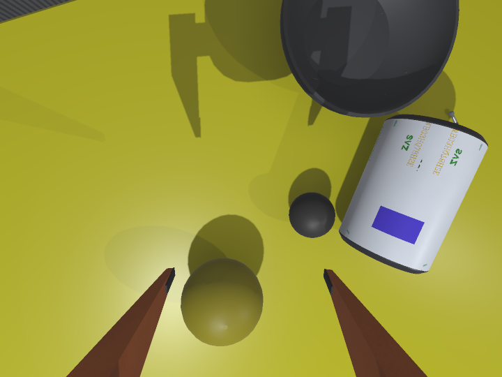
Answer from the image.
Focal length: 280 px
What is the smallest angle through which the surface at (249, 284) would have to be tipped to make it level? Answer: 62°.
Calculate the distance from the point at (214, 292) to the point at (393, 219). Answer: 5.5in.
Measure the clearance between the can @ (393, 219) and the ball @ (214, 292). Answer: 3.1in.
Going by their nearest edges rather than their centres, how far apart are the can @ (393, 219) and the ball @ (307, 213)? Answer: 0.3in.
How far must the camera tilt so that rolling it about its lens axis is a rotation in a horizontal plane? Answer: 15°.
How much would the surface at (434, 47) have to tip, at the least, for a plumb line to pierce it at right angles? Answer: 72°.
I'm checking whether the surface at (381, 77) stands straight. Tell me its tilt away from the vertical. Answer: 56°.
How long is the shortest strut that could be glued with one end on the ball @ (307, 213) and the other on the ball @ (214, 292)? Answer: 2.0in.
